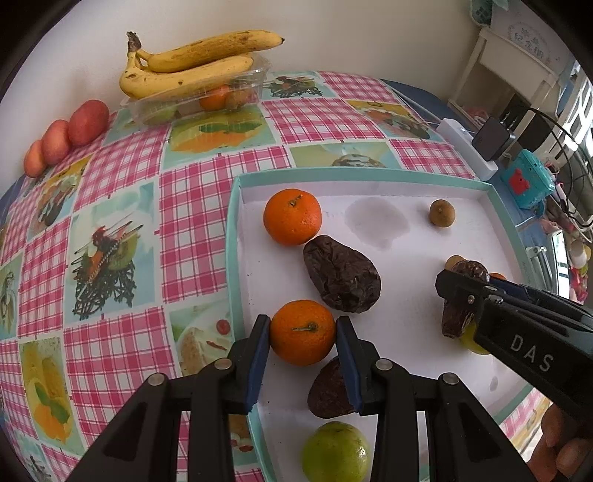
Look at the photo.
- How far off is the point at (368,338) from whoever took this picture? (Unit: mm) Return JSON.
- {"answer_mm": 141}
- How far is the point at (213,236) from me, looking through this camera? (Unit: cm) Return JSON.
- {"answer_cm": 16.3}
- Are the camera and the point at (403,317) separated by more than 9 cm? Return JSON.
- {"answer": true}
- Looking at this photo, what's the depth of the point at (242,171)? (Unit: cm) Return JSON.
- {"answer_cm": 18.5}
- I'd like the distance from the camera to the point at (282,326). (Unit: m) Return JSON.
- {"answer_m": 0.112}
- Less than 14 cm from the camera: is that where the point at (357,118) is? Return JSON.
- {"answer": false}
